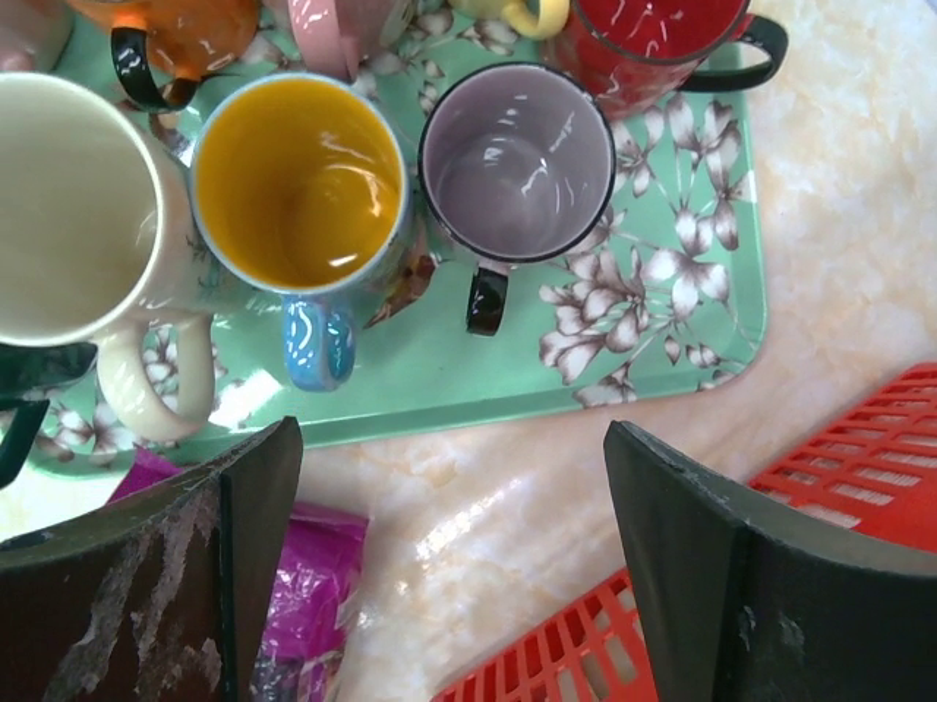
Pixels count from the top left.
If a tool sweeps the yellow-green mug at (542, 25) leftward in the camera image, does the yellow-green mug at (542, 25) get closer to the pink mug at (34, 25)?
Yes.
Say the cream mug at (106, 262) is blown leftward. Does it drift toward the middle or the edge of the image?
The edge.
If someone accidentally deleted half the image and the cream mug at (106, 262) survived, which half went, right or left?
Right.
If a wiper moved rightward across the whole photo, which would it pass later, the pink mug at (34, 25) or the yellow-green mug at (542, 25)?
The yellow-green mug.
